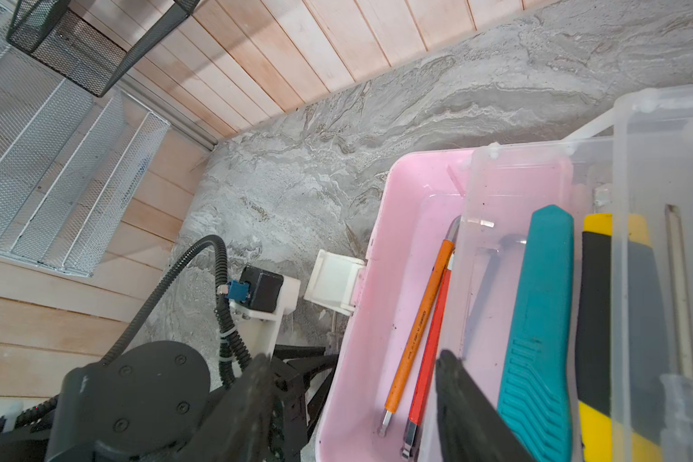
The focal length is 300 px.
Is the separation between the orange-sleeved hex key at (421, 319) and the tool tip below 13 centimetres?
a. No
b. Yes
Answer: a
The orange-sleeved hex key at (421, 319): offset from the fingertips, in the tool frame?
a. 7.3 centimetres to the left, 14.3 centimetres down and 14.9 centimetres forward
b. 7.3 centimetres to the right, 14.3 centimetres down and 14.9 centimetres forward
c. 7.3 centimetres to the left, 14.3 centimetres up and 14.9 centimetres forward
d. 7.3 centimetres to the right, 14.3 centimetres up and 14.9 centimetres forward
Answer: b
